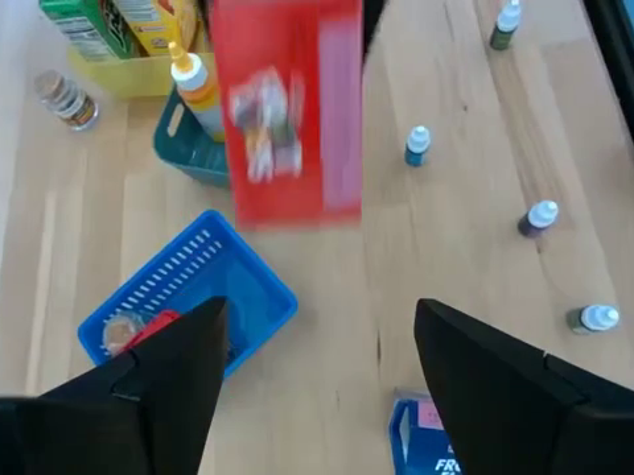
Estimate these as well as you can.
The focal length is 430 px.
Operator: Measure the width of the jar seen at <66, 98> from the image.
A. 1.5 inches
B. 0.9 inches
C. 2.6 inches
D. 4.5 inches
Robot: A
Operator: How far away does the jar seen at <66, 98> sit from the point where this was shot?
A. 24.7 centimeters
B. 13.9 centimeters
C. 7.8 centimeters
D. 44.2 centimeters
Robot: D
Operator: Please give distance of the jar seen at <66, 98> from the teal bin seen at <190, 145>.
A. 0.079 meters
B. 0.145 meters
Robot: B
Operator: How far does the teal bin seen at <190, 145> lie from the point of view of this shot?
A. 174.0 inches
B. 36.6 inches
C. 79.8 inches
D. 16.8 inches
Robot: D
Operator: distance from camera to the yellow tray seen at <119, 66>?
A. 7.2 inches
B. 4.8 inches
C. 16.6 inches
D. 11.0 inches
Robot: C
